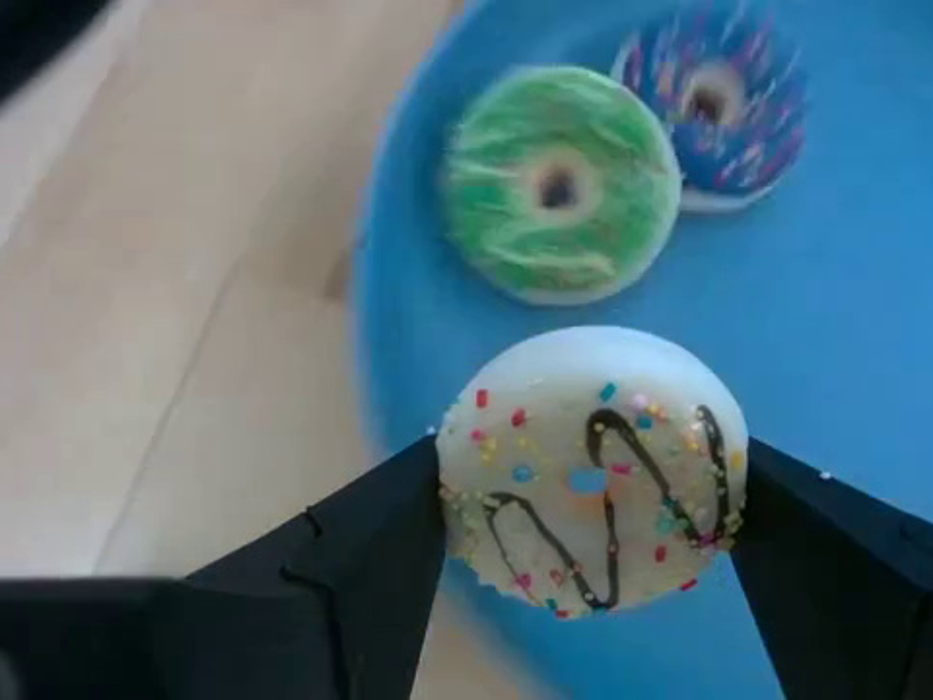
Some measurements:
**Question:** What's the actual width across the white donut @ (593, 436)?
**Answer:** 4 cm

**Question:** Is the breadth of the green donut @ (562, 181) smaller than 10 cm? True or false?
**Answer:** true

